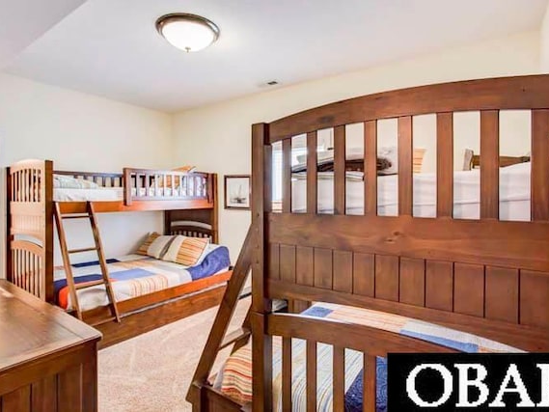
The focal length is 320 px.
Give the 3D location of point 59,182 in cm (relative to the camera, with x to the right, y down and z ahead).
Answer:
(-207, -22, 313)

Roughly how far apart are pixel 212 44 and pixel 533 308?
280 cm

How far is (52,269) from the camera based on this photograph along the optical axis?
2.63m

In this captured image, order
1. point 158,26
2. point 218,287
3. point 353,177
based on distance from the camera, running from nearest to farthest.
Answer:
point 353,177 < point 158,26 < point 218,287

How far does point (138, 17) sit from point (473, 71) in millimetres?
2762

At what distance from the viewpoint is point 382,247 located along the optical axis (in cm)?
108

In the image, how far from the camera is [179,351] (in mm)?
2809

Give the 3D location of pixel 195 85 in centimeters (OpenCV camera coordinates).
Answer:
(-93, -142, 381)

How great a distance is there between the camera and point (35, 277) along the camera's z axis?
2822 millimetres

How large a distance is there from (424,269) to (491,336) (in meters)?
0.24

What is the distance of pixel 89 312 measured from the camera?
280 cm

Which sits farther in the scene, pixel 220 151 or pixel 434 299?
pixel 220 151

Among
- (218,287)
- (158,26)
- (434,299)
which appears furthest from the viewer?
(218,287)

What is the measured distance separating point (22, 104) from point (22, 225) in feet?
4.68

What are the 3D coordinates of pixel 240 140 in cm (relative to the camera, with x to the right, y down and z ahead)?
(-45, -88, 434)

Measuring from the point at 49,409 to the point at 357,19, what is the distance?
9.72 ft

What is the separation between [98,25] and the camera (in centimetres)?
245

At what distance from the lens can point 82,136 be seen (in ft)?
13.4

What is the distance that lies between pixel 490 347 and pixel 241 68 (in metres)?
3.08

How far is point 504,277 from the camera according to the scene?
0.89m

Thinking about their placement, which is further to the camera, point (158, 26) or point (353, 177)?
point (158, 26)

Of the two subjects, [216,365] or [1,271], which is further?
[1,271]

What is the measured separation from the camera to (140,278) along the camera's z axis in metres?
3.31
